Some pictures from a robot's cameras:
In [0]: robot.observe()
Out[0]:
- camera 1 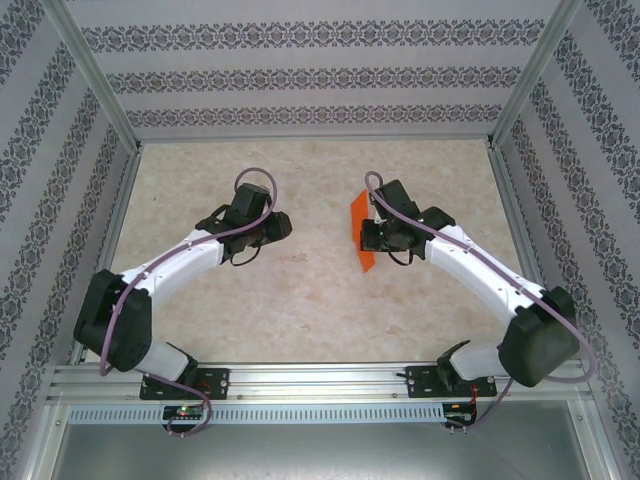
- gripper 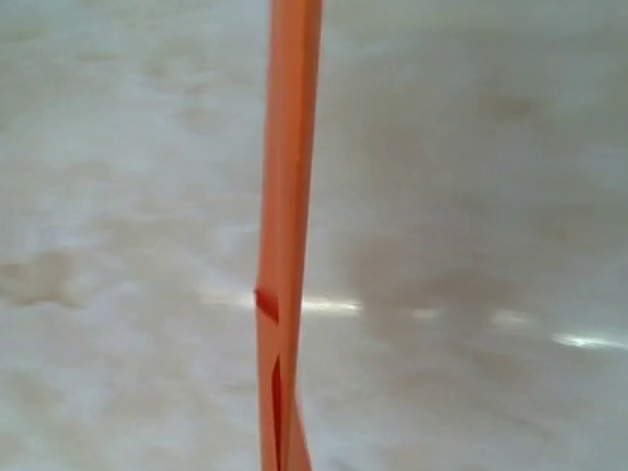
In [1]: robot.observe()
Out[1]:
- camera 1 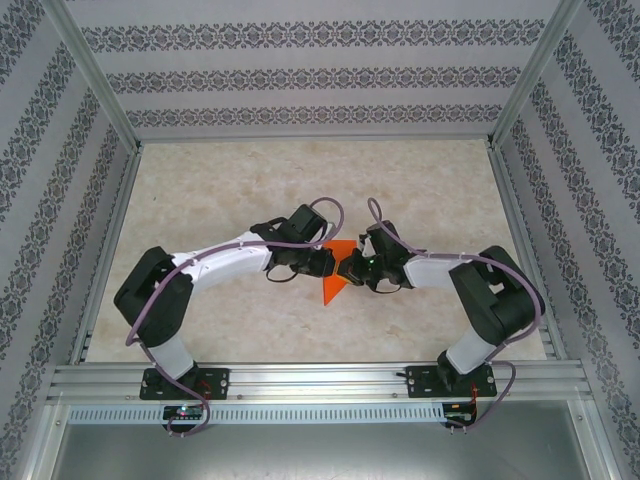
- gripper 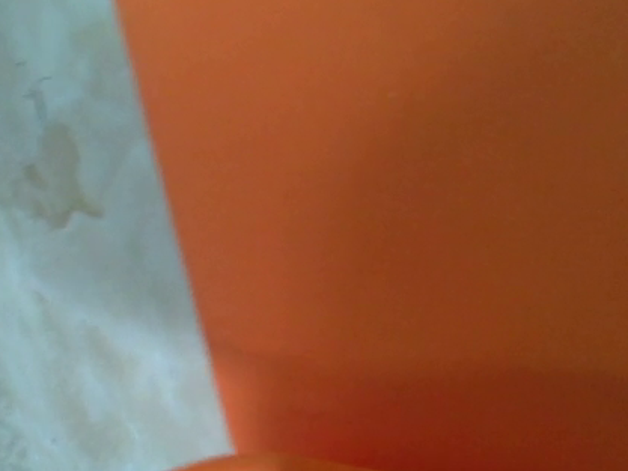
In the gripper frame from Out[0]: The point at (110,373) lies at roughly 25 centimeters from the camera.
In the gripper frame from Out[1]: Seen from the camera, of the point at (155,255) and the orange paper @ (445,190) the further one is the point at (155,255).
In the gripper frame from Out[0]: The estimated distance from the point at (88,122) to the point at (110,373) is 11 centimeters.
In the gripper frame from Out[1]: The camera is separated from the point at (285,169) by 10 centimeters.
